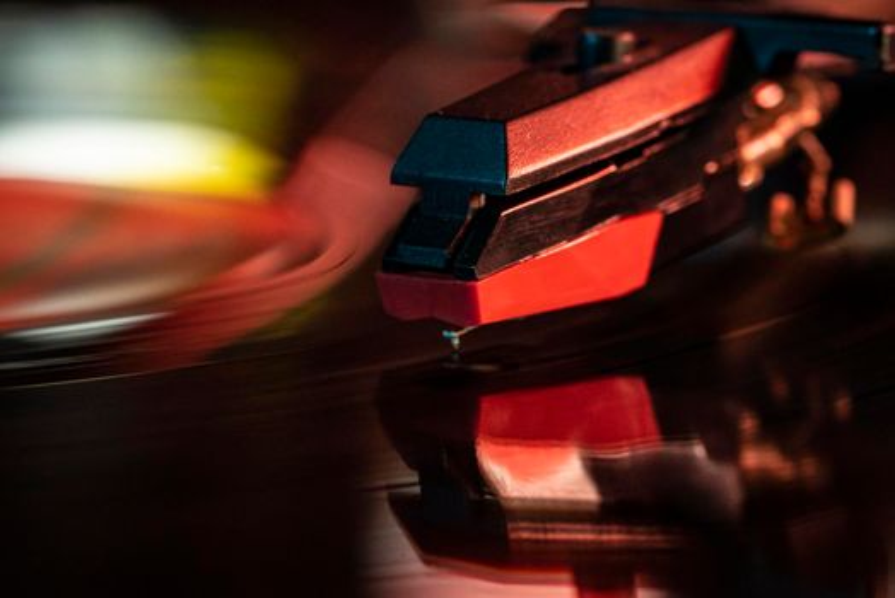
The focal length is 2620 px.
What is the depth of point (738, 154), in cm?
21.2
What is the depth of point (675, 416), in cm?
18.0
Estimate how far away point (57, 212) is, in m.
0.24
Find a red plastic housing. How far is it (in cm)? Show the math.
Position in the image: (535, 279)
Edge pixels: (388, 310), (655, 248)
Size in pixels = sqrt((655 - 388)**2 + (310 - 248)**2) = 274 px
Real size ~ 2.0 cm
Depth = focal length * real size / size in pixels = 2620 * 2.0 / 274 = 19.1 cm
